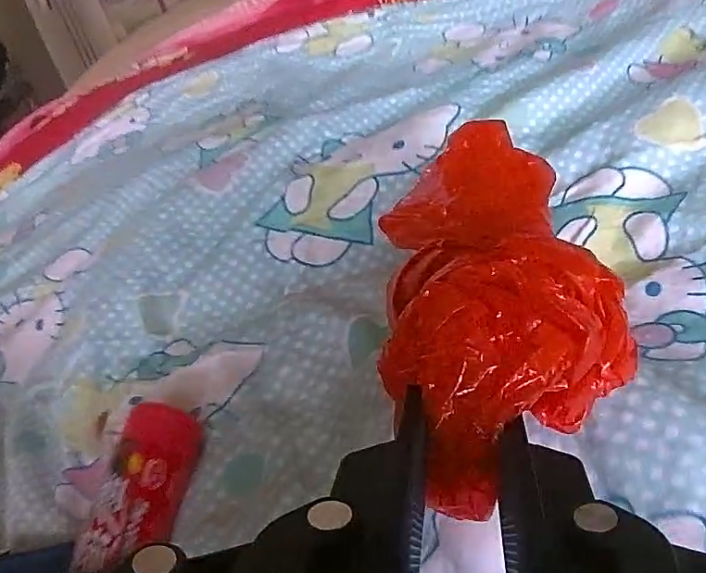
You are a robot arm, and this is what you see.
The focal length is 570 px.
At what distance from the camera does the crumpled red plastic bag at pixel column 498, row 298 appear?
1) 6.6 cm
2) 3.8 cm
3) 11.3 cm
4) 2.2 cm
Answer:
3) 11.3 cm
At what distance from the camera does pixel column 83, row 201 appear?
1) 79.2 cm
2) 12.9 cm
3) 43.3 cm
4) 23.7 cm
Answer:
3) 43.3 cm
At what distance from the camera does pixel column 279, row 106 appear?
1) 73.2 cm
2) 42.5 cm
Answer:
2) 42.5 cm
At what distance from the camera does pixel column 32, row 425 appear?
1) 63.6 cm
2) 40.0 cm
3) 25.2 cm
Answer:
3) 25.2 cm
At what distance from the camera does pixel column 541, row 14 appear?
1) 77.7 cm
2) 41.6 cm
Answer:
2) 41.6 cm
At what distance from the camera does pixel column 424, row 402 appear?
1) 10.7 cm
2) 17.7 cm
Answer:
1) 10.7 cm
